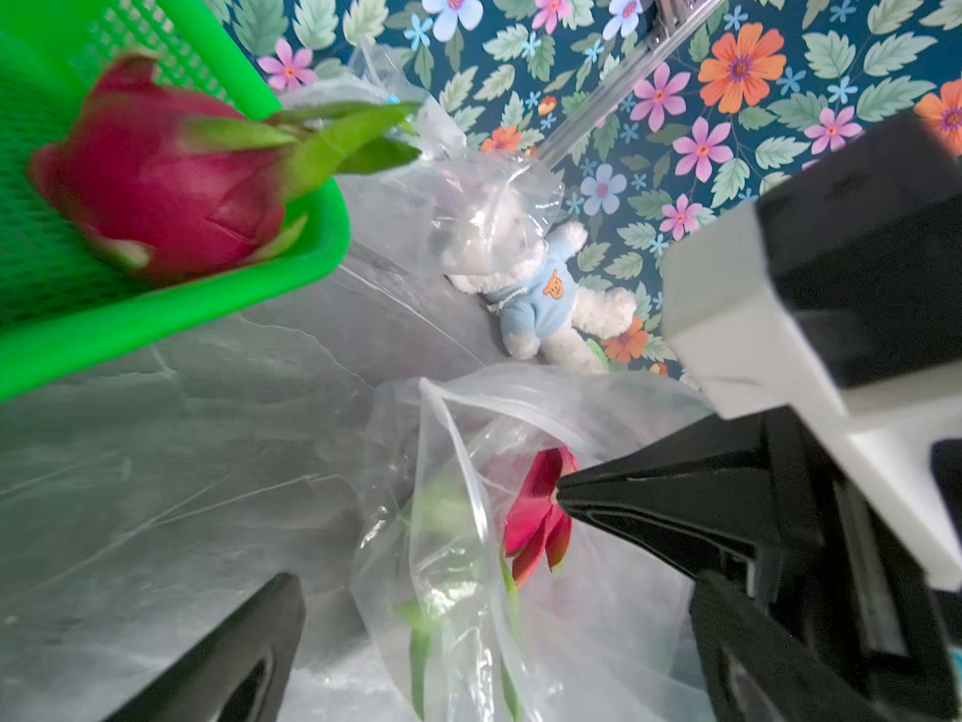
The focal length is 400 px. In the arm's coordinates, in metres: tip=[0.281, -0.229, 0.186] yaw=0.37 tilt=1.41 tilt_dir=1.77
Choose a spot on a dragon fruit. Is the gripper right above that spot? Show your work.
Dragon fruit: pixel (172, 178)
Going straight down, the gripper lands at: (213, 720)
Gap right in the image ~ -0.131 m
Gap up in the image ~ 0.142 m
Image right, in the arm's axes = (cos(yaw), sin(yaw)) = (cos(0.37), sin(0.37)) = (0.932, 0.362)
Image up, in the arm's axes = (-sin(yaw), cos(yaw)) = (-0.362, 0.932)
Move = gap right * image right + gap up * image up = -0.131 * (0.932, 0.362) + 0.142 * (-0.362, 0.932) = (-0.173, 0.085) m
New position = tip + move = (0.281, -0.229) + (-0.173, 0.085) = (0.108, -0.144) m
Distance to move = sqrt((-0.173)**2 + 0.085**2) = 0.193 m
Lined up (within 0.02 m)? 0.193 >= 0.02, so no
